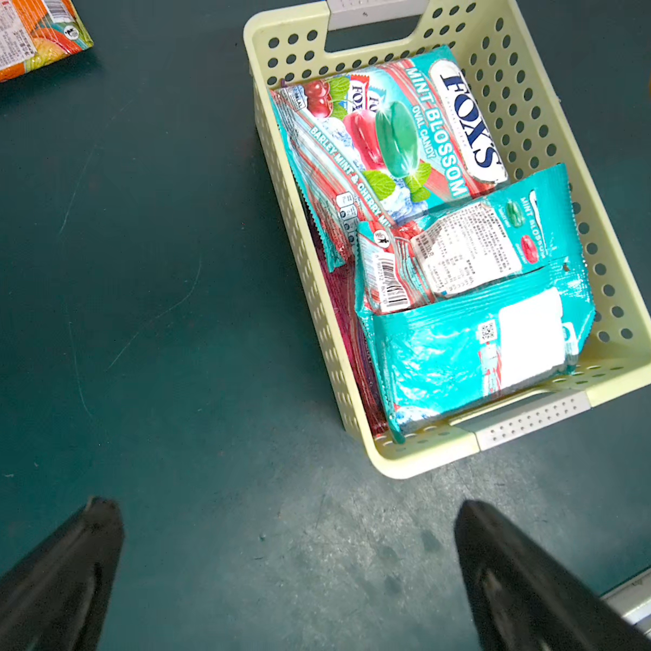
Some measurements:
(1) Which way should the camera pan to push the basket at x=484, y=32 further from the centre of the view, right or left?
Solution: Left.
(2) After exchanging the two side halves of this picture, would the right half contain the part of the basket at x=484, y=32?
Solution: No.
